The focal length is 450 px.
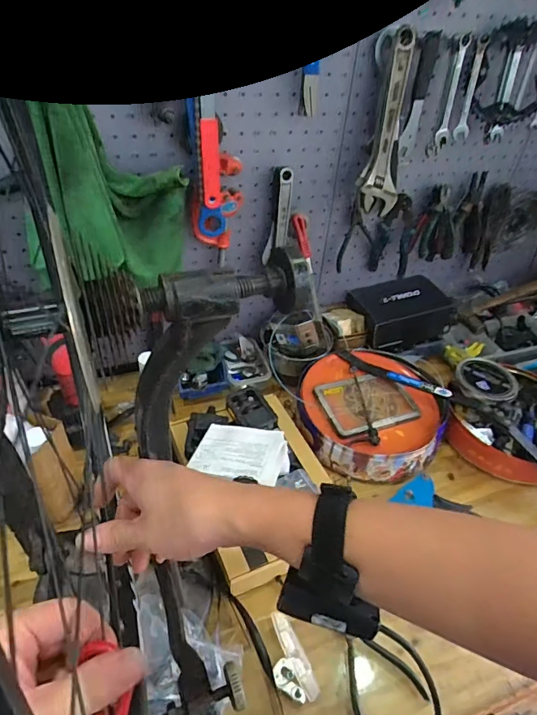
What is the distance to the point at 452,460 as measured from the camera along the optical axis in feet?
2.972

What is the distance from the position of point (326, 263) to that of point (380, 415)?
0.367 metres

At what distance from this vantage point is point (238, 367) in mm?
1045

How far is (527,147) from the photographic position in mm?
970

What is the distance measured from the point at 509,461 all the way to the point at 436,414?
15.4 centimetres

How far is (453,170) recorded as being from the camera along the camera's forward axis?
38.67 inches

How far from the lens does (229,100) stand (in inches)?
29.02

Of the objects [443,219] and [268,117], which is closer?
[268,117]

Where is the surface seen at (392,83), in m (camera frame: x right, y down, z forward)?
(0.207, -0.457, 0.752)

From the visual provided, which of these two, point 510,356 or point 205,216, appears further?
point 510,356

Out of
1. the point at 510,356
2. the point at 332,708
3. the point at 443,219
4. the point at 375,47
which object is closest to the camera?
the point at 332,708

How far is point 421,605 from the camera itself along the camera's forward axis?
0.848 feet

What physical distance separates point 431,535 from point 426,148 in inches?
32.36

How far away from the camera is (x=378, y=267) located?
1.050 meters

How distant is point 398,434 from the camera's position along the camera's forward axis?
0.853m

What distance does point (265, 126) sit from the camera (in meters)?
0.786

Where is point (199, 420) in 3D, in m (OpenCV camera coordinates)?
(-0.125, 0.115, 0.822)

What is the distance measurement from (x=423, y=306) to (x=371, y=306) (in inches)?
5.04

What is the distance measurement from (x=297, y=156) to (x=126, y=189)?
32.0 centimetres

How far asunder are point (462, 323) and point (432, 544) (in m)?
0.955

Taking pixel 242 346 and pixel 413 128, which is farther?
pixel 242 346

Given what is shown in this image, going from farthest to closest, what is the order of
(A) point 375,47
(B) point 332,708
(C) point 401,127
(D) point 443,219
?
1. (D) point 443,219
2. (C) point 401,127
3. (A) point 375,47
4. (B) point 332,708

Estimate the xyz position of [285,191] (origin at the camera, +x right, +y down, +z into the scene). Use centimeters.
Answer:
(3.0, -30.4, 82.4)
